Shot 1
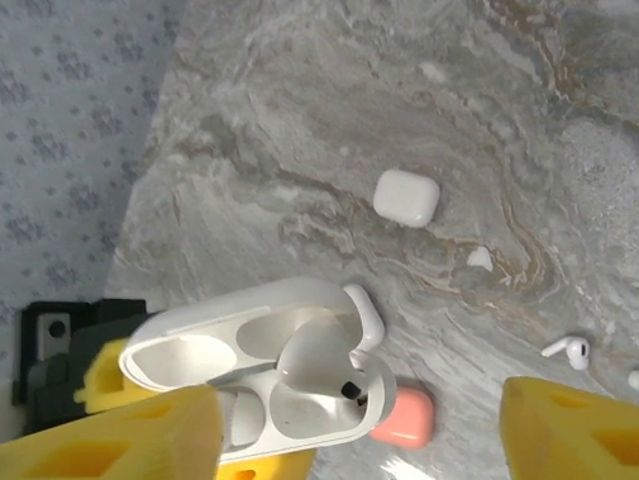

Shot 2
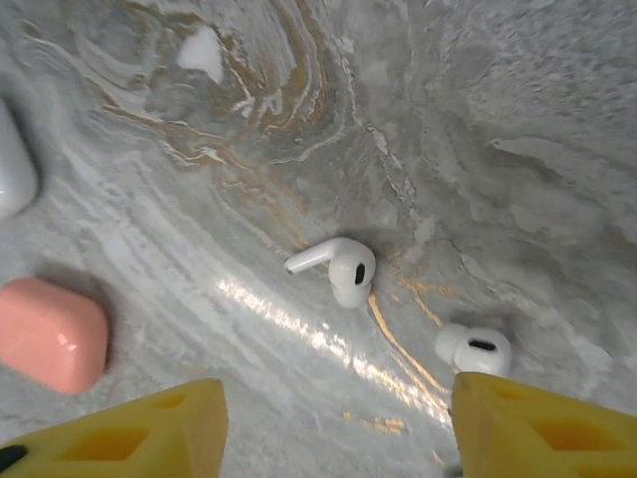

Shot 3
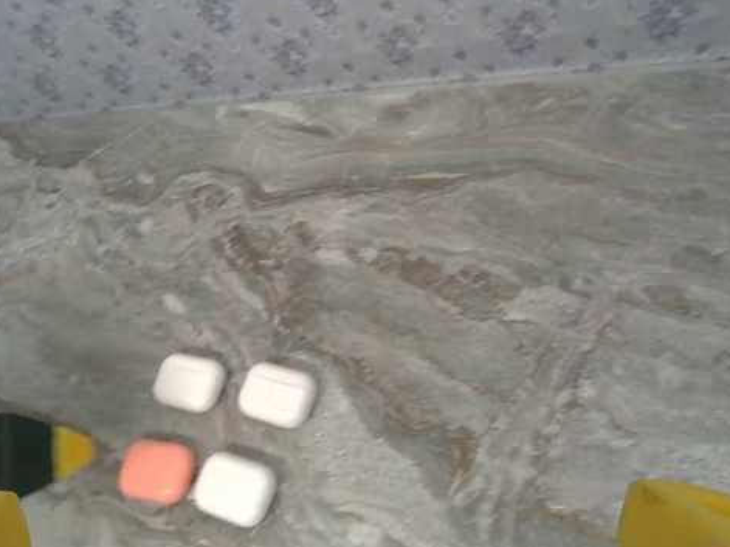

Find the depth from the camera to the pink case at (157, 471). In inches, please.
17 inches from the camera.
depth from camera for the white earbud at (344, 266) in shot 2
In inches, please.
It's roughly 5 inches from the lens.
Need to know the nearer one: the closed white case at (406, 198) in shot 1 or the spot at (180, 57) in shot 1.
I'd say the closed white case at (406, 198) in shot 1.
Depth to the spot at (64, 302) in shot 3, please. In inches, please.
About 23 inches.
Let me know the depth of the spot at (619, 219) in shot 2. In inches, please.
Close to 5 inches.
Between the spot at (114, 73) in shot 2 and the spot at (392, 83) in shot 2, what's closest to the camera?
the spot at (392, 83) in shot 2
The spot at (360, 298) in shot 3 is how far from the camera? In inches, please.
20 inches or so.
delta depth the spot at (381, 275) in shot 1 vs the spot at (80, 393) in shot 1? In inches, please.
About 11 inches further away.
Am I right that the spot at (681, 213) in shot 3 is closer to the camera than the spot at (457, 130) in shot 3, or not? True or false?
True.
